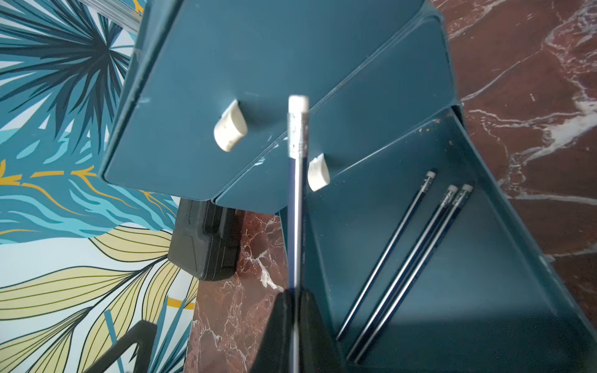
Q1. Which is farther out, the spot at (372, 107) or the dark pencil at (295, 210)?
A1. spot at (372, 107)

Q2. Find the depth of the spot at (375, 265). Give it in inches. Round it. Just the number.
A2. 9

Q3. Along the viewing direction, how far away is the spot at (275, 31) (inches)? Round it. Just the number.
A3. 3

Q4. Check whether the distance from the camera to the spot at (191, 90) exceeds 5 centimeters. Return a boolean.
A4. True

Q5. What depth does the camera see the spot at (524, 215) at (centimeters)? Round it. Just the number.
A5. 16

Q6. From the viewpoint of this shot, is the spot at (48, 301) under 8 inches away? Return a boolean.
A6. False

